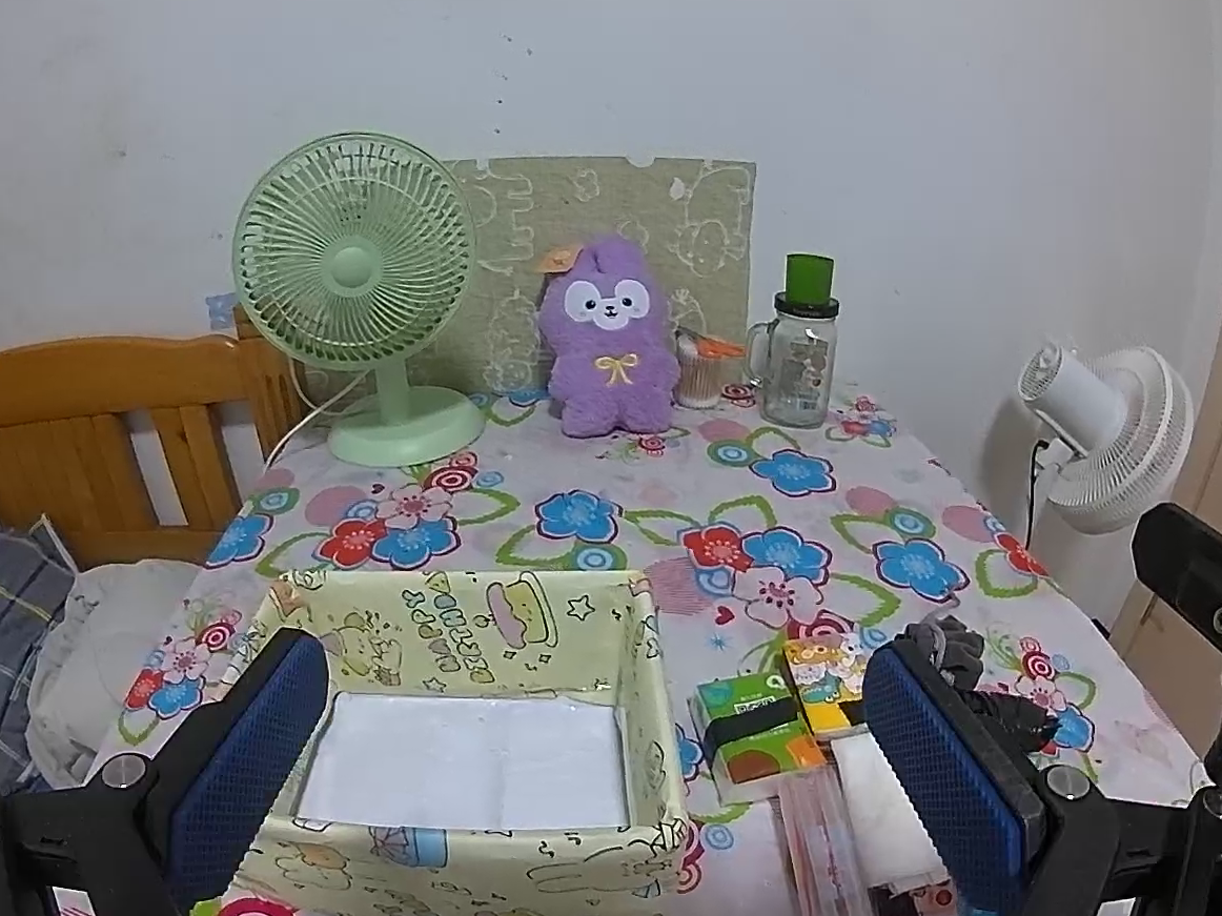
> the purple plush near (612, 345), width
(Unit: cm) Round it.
14 centimetres
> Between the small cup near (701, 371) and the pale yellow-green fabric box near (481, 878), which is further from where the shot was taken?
the small cup
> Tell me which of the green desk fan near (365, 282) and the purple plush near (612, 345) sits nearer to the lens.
the green desk fan
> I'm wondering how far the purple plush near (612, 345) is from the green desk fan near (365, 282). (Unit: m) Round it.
0.27 metres
